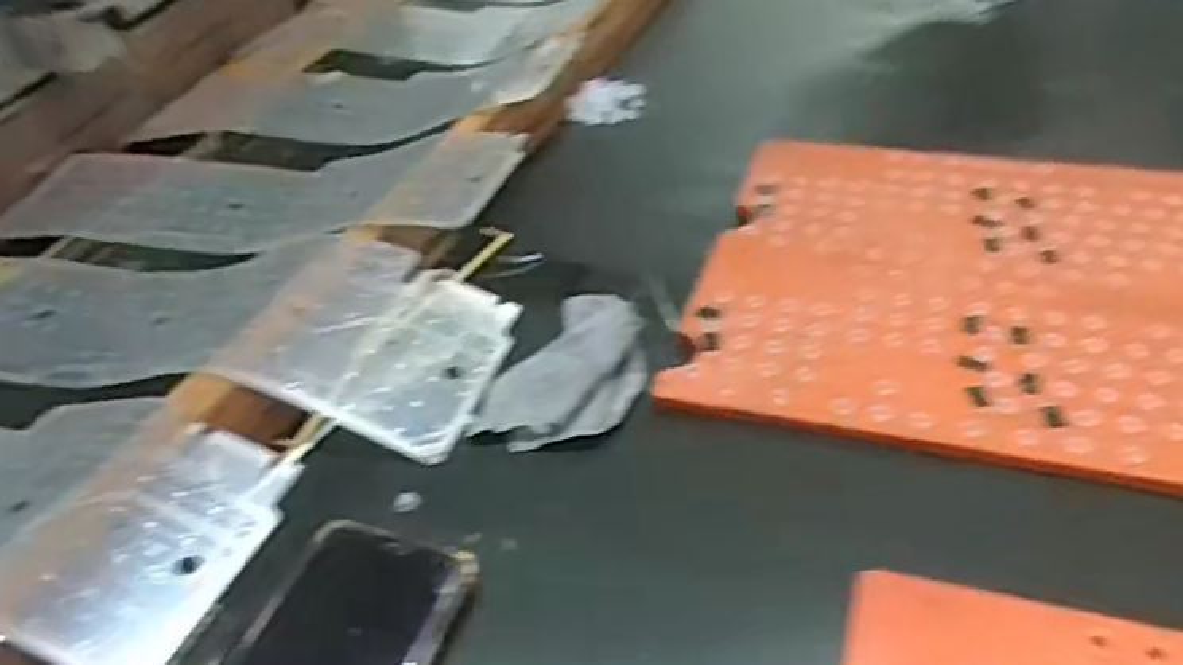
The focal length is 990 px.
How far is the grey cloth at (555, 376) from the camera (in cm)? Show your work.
Edge pixels: (637, 306), (511, 452)
True span: about 10.2 cm
Span in the image = sqrt((637 - 511)^2 + (452 - 306)^2) = 193 px
Distance from the camera = focal length * true span / span in the image = 990 * 10.2 / 193 = 52.3 cm
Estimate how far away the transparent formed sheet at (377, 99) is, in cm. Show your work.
Edge pixels: (154, 116), (545, 85)
True span: about 32.3 cm
Span in the image = sqrt((545 - 154)^2 + (116 - 85)^2) = 392 px
Distance from the camera = focal length * true span / span in the image = 990 * 32.3 / 392 = 81.6 cm
